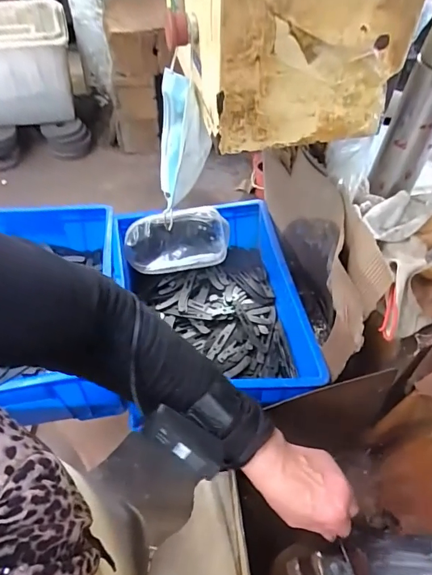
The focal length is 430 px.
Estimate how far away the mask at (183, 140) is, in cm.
56.7
